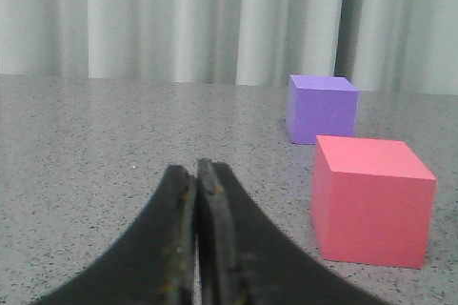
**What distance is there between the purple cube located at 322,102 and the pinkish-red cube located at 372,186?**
About 0.200 meters, straight-line.

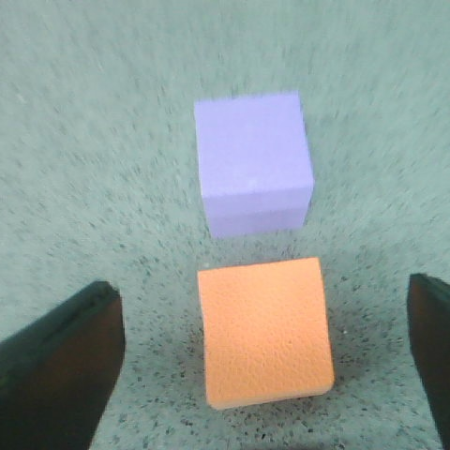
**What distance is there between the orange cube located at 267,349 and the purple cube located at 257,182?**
About 0.086 meters, straight-line.

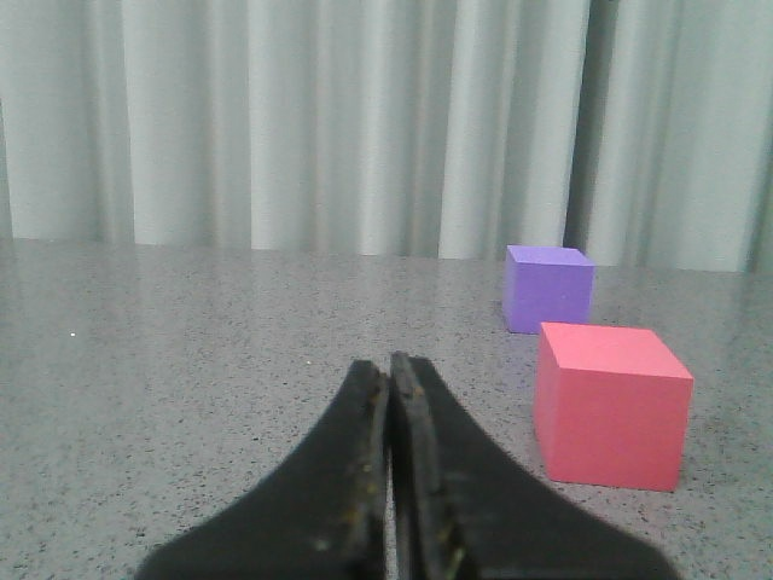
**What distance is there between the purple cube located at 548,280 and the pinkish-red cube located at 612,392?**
About 0.200 meters, straight-line.

